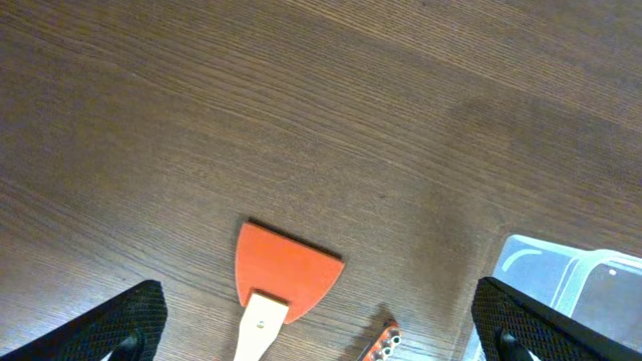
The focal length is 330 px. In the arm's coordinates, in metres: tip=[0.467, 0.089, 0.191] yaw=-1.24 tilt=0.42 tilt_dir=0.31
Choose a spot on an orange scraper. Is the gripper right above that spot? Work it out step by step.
Orange scraper: pixel (288, 274)
Going straight down, the gripper lands at: (319, 210)
Gap right in the image ≈ -0.027 m
Gap up in the image ≈ -0.057 m
Image right, in the arm's axes = (cos(yaw), sin(yaw)) = (cos(-1.24), sin(-1.24)) = (0.325, -0.946)
Image up, in the arm's axes = (-sin(yaw), cos(yaw)) = (0.946, 0.325)
Move = gap right × image right + gap up × image up = -0.027 × (0.325, -0.946) + (-0.057) × (0.946, 0.325) = (-0.063, 0.007) m
Target = tip + move = (0.467, 0.089) + (-0.063, 0.007) = (0.404, 0.096) m
Length of the move = √((-0.063)² + 0.007²) = 0.063 m
Lined up (within 0.02 m)? 0.063 ≥ 0.02, so no
